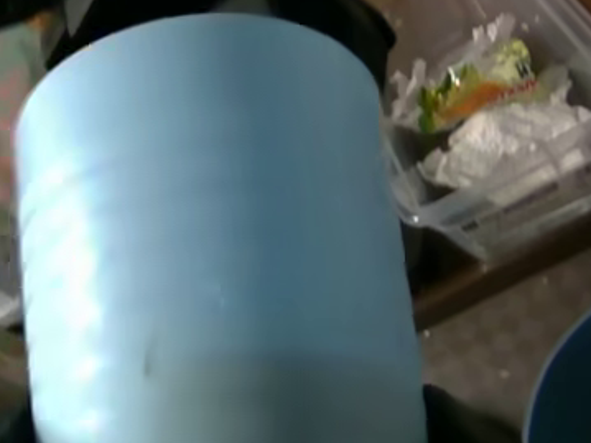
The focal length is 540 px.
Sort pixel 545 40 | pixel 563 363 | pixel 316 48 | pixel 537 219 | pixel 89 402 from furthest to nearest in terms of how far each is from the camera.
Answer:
pixel 545 40 > pixel 537 219 > pixel 563 363 > pixel 316 48 > pixel 89 402

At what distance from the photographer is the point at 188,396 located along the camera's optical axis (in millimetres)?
68

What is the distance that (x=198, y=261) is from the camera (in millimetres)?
72

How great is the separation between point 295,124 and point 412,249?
311 mm

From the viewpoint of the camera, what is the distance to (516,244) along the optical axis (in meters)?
0.36

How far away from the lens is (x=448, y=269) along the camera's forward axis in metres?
0.39

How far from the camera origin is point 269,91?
0.08 meters

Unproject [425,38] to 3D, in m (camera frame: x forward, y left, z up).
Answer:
(0.504, -0.113, 0.163)

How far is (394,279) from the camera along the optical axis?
0.303 ft

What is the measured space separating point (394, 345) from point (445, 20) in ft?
1.55

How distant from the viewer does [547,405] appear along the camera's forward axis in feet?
0.94

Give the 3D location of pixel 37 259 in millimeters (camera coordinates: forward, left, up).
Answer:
(83, 43, -6)

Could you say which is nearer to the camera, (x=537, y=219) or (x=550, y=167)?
(x=550, y=167)

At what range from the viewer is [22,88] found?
90.1 centimetres

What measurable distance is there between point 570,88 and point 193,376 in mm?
393

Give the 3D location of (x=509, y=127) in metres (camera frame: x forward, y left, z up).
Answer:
(0.372, -0.136, 0.060)

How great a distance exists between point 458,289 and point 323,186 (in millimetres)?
314

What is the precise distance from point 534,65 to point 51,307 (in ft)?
1.28

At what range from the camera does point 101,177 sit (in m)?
0.08

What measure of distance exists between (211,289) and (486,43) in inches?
15.43

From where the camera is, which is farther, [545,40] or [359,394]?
[545,40]

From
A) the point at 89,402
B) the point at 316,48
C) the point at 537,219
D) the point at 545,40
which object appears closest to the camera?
the point at 89,402
